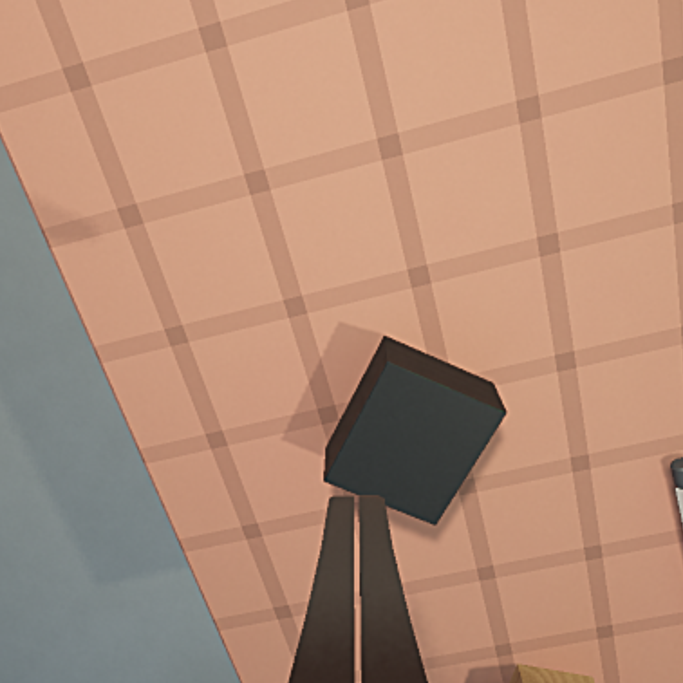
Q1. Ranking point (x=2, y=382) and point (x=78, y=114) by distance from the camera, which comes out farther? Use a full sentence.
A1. Of point (x=2, y=382) and point (x=78, y=114), the camera is farther from point (x=2, y=382).

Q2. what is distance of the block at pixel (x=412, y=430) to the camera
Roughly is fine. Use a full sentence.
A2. Relative to the camera, the block at pixel (x=412, y=430) sits at a depth of 0.22 m.

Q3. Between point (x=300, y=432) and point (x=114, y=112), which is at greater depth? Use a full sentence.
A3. Of point (x=300, y=432) and point (x=114, y=112), the one with the larger depth is point (x=300, y=432).

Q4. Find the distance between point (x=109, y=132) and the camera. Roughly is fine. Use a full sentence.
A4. The depth at point (x=109, y=132) is 0.21 m.

